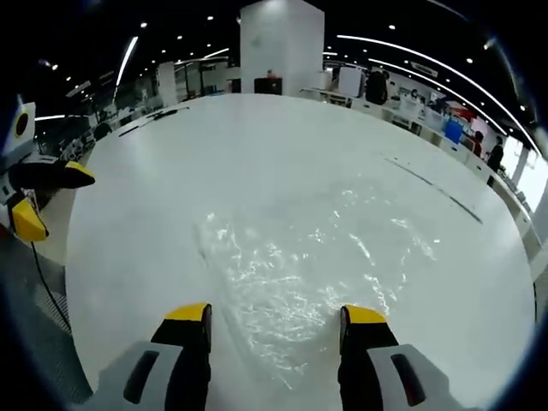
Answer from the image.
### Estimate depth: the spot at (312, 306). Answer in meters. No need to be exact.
0.12

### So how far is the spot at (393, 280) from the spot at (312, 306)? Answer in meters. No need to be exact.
0.08

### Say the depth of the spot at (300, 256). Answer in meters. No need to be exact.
0.15

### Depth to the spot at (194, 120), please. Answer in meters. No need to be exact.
0.53

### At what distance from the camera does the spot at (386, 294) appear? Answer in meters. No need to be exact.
0.12

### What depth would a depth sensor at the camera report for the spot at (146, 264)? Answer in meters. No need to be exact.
0.14

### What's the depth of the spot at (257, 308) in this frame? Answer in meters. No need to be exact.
0.12

